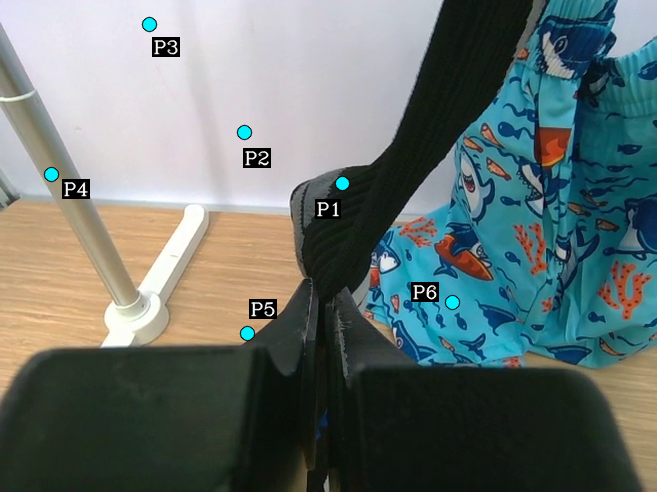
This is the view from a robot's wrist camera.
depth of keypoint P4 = 29.2 centimeters
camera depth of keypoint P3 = 46.0 centimeters
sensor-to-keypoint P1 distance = 12.3 centimeters
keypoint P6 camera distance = 39.1 centimeters
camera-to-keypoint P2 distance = 52.8 centimeters
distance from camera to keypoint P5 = 41.2 centimeters
